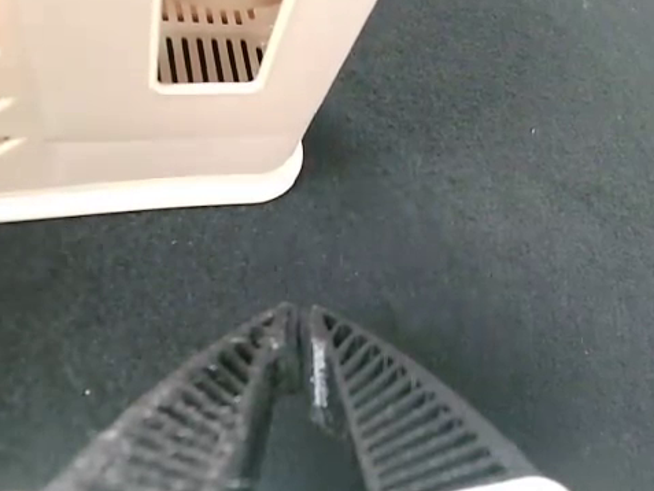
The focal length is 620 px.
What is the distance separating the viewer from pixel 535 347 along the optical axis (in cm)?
18.9

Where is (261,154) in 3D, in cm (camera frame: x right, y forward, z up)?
(-1.7, 16.4, 2.4)

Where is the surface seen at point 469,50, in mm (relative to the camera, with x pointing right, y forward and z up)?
(51, 217, 69)

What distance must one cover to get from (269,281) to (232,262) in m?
0.011

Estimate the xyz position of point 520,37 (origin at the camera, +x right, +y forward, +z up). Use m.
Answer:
(0.071, 0.225, 0.077)

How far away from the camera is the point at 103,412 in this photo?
0.503 feet

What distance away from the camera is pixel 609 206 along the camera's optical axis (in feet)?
0.695

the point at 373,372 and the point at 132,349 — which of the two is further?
the point at 132,349

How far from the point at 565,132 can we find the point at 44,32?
173 millimetres

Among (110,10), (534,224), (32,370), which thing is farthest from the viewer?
(534,224)

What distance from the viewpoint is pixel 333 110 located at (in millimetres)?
195

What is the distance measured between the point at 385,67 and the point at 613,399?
12.7cm

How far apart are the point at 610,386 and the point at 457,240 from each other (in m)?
0.064

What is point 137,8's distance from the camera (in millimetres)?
105

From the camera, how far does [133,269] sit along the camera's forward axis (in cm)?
16.5

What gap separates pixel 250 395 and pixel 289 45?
0.222 feet

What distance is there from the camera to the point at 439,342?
18.1 cm

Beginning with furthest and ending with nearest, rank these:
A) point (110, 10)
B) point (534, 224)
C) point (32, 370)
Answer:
point (534, 224) → point (32, 370) → point (110, 10)

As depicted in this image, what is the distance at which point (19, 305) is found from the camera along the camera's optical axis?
0.155m

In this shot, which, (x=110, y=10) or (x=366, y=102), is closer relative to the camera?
(x=110, y=10)

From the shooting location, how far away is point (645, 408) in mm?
193

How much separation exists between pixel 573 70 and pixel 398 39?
0.228ft

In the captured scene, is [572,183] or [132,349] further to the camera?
[572,183]
